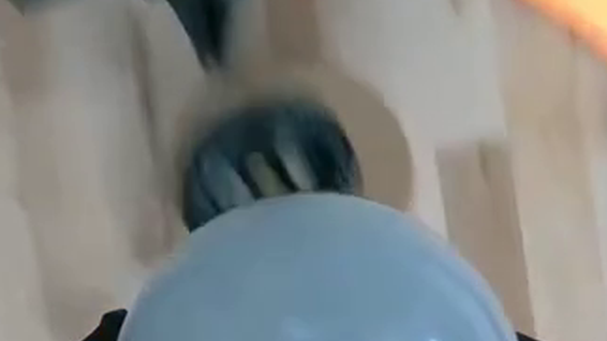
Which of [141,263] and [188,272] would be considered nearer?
[188,272]

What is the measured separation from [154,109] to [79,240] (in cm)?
9.9

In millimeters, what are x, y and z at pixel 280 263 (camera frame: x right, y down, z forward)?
(-3, 12, 77)

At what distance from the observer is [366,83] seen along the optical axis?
15.08 inches

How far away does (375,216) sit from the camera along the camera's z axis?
85 millimetres

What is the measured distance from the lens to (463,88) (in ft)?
1.255

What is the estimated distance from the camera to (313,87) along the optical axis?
36.6 centimetres

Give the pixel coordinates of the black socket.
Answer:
(268, 163)

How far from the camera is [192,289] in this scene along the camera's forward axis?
7.8cm

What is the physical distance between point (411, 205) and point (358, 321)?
1.023 ft

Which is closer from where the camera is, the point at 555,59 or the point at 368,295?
the point at 368,295

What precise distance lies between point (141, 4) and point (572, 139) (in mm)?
276

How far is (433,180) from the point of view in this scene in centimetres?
38.1

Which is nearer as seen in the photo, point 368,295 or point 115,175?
point 368,295

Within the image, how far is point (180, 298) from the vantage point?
77 mm

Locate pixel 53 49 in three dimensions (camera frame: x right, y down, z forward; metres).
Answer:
(-0.162, -0.078, 0.387)

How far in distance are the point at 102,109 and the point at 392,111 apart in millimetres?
183

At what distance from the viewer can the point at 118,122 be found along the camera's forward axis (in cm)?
38.6
